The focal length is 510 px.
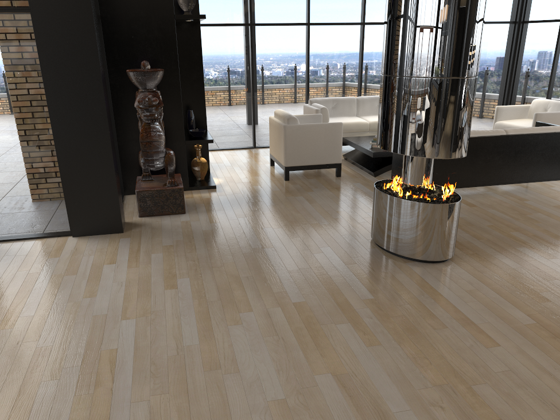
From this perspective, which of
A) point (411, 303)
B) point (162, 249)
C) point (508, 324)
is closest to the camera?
point (508, 324)

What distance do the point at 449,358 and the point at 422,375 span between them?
264 millimetres

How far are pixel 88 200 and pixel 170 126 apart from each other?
1746 mm

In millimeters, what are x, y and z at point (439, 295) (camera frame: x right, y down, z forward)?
(1177, 634, 3712)

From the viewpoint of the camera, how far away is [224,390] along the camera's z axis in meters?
2.68

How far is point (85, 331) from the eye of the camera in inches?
129

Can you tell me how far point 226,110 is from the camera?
9017 millimetres

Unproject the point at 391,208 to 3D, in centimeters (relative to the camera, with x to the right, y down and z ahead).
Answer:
(95, -1, 436)

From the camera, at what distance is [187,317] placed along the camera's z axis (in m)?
3.45

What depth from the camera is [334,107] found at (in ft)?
29.7

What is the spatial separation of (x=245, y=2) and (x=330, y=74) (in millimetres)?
1874

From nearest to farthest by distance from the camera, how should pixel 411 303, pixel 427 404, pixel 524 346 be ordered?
pixel 427 404 → pixel 524 346 → pixel 411 303

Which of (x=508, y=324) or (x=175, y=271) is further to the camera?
(x=175, y=271)

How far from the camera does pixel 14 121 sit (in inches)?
184

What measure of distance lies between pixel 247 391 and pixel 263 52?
7203 millimetres

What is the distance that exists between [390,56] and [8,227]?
385cm

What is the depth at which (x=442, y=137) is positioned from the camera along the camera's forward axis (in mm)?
3943

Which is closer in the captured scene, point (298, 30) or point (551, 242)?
point (551, 242)

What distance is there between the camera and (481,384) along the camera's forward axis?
2.70 metres

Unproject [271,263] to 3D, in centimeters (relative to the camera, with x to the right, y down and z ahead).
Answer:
(-8, 46, 433)

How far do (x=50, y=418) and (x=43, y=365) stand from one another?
514 mm

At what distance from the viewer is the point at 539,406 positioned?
2526 mm

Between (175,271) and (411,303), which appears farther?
(175,271)
